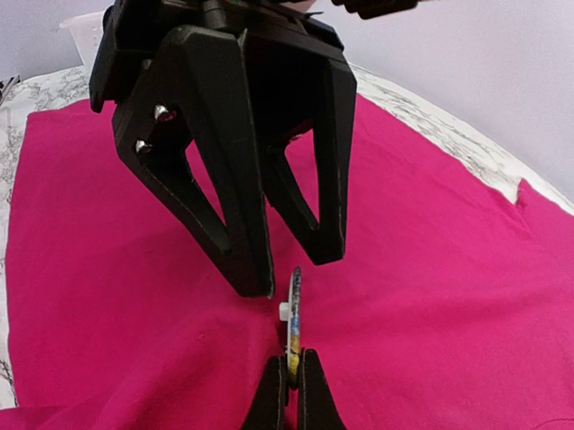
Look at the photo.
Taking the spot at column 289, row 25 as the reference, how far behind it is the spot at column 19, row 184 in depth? 108 mm
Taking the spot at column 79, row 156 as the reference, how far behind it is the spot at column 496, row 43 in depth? 128 mm
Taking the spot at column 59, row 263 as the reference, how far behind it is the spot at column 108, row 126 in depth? 133 mm
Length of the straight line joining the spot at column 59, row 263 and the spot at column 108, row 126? 189 mm
